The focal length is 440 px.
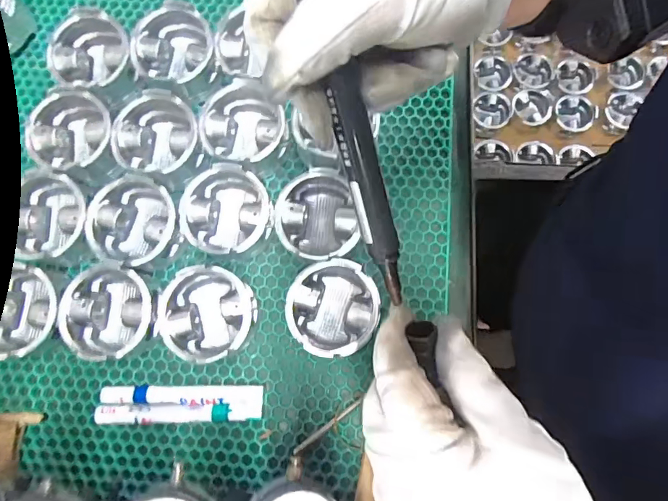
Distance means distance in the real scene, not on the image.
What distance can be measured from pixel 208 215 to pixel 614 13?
1.062 feet

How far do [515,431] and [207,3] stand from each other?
1.648 feet

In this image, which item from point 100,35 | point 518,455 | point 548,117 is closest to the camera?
point 518,455

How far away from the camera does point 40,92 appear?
0.47 m

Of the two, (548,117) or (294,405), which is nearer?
(294,405)

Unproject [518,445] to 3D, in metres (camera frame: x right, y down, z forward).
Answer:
(0.073, 0.077, 0.174)

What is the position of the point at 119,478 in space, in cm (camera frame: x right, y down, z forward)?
(-19.2, 20.4, 39.4)

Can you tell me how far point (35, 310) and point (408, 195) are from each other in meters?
0.35

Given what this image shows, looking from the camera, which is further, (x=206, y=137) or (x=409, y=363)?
(x=206, y=137)

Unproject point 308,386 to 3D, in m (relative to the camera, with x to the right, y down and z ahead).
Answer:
(-0.023, 0.125, 0.404)

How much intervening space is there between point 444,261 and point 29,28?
50.6cm

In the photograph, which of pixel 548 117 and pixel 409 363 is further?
pixel 548 117

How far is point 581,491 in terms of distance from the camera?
170 millimetres

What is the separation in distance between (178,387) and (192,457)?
0.06 m

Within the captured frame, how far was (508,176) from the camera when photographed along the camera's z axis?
54.8cm

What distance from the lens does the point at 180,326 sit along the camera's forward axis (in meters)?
0.38

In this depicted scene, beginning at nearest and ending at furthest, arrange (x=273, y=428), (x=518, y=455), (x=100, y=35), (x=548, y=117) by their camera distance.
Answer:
(x=518, y=455), (x=273, y=428), (x=100, y=35), (x=548, y=117)

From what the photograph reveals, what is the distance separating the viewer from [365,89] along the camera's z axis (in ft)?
0.58

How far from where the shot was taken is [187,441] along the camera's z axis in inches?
15.75

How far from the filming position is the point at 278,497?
0.24 m

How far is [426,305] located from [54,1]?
51.9 centimetres

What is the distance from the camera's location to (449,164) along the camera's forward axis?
1.416 ft

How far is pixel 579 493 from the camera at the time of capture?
16.9cm
